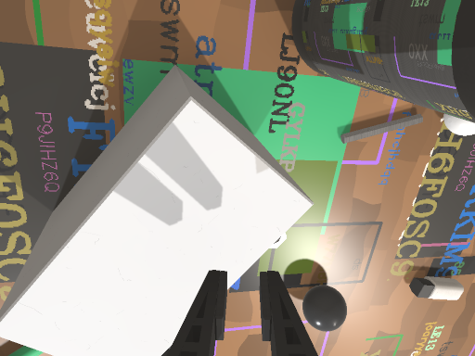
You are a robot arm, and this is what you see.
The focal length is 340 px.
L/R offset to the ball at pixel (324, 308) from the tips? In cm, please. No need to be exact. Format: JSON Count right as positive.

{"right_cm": 6}

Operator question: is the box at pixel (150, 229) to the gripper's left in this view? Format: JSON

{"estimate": true}

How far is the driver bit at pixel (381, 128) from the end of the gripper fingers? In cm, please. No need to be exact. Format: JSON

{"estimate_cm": 16}

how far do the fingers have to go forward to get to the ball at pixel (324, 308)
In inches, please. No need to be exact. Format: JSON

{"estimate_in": 4}

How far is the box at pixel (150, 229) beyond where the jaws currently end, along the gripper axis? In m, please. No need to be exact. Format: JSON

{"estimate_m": 0.01}

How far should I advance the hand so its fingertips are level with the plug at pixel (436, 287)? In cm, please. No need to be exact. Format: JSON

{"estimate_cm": 15}

